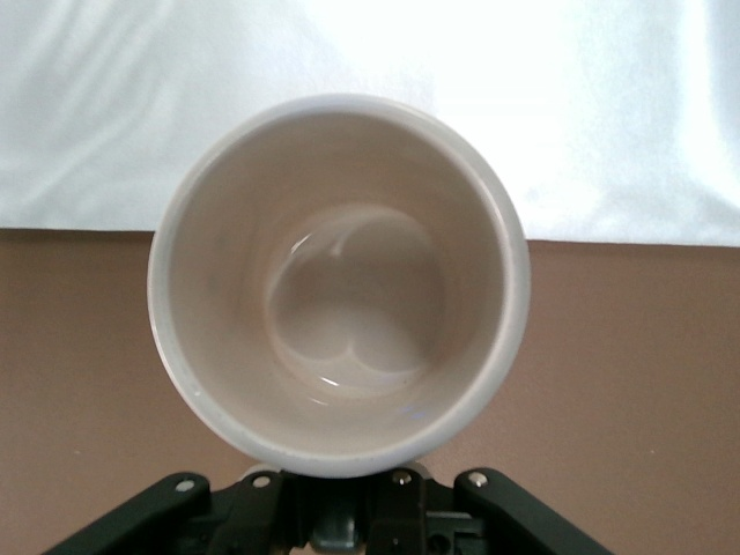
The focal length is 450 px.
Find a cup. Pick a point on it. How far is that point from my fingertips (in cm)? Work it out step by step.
Where the fingertips would meet: at (343, 442), depth ~ 16.4 cm
Cup: at (338, 288), depth ~ 18.7 cm
Forward = object depth - fingertip depth = 18.7 - 16.4 = 2.3 cm
Right of the fingertips ~ -0.4 cm
Down from the fingertips ~ -5.6 cm
Total distance = sqrt(forward**2 + right**2 + down**2) = sqrt(2.3**2 + (-0.4)**2 + (-5.6)**2) = 6.1 cm
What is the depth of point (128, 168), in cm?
23.5
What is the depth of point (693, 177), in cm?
22.3
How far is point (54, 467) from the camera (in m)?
0.231
